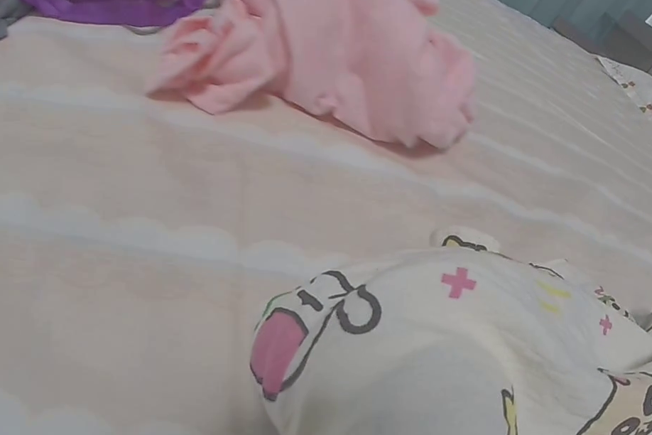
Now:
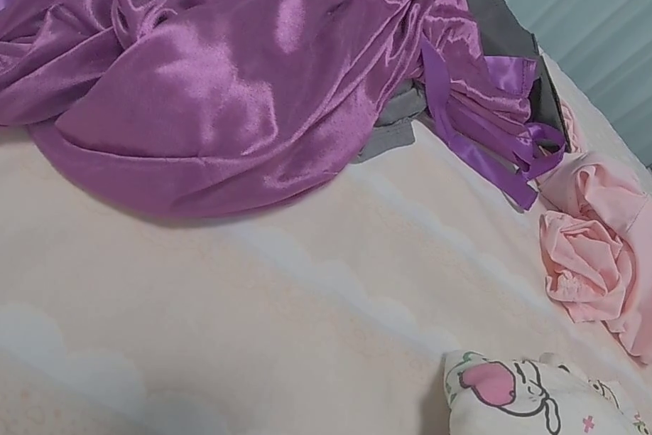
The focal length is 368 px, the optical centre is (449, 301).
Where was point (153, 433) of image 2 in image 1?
out of view
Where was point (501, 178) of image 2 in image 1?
[116, 13]
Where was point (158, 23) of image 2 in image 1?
out of view
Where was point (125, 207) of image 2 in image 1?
out of view
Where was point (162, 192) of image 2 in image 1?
out of view
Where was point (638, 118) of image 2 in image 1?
out of view
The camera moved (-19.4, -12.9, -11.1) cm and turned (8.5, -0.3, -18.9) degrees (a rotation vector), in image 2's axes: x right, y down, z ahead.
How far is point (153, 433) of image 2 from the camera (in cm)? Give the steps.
Match in image 1: out of view, so can't triangulate
Depth ~ 8.7 cm
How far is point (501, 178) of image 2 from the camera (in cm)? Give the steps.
Match in image 1: (116, 13)
Lens distortion: too large to triangulate
Depth ~ 29.5 cm
